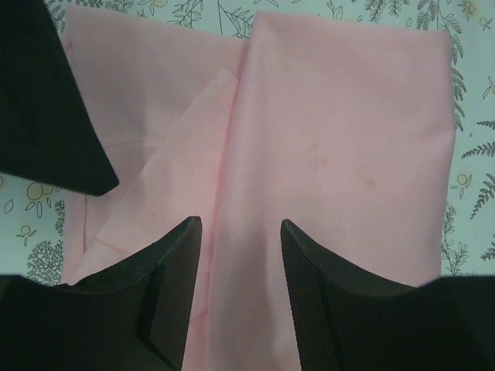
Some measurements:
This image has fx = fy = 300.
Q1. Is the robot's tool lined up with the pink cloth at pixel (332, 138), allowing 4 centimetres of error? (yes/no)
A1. no

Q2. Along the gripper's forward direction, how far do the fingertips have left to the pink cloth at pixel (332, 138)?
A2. The along-axis distance from the fingertips to the pink cloth at pixel (332, 138) works out to 6.0 centimetres.

